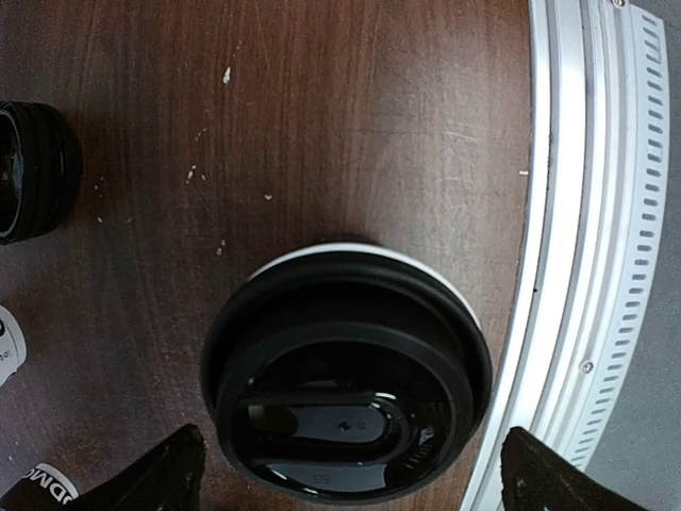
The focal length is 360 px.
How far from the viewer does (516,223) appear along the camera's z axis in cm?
20.3

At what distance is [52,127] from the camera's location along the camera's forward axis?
0.150 meters

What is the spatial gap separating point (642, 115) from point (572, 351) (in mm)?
181

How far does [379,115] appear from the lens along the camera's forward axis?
0.186 m

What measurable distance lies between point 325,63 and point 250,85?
0.144 feet

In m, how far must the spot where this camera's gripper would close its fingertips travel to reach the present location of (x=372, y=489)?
0.016

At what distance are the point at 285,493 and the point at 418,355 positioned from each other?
64 millimetres

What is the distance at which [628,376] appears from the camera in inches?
9.19

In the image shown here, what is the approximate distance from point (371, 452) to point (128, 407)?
9.50 inches

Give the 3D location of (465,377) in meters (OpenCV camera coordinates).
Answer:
(0.029, 0.028, 0.083)

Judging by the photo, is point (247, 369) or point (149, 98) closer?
point (247, 369)

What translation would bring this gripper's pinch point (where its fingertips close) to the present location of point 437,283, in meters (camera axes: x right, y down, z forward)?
(0.022, -0.048, 0.001)

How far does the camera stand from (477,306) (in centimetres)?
21.5

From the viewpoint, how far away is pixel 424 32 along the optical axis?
0.173 m

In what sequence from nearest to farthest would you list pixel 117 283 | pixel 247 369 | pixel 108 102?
1. pixel 247 369
2. pixel 108 102
3. pixel 117 283

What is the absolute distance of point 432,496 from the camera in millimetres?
261

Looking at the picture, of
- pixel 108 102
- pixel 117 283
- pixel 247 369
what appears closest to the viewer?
pixel 247 369

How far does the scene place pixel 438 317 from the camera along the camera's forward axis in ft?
0.296

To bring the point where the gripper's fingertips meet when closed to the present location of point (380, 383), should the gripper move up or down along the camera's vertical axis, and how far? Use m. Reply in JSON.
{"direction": "up", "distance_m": 0.025}

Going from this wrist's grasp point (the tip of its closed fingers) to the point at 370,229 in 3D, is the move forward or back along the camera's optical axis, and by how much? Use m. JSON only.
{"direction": "forward", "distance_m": 0.109}

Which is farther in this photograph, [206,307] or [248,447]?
[206,307]

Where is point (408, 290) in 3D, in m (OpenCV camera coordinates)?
(0.015, 0.006, 0.090)

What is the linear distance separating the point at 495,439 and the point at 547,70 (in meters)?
0.267

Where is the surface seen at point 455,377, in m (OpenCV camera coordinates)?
(0.026, 0.027, 0.082)

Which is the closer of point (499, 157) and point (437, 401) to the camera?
point (437, 401)

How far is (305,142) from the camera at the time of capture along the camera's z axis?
189mm

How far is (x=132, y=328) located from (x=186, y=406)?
69 millimetres
